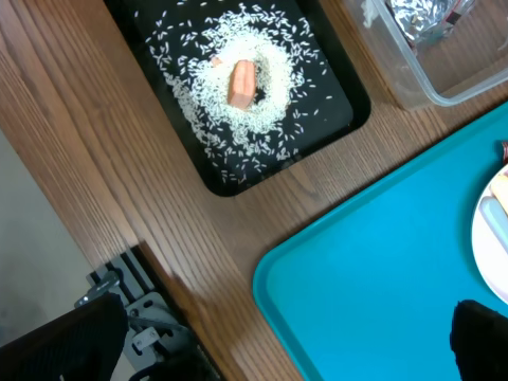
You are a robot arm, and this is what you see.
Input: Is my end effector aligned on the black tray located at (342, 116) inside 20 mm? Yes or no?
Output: no
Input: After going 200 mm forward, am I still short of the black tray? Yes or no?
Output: yes
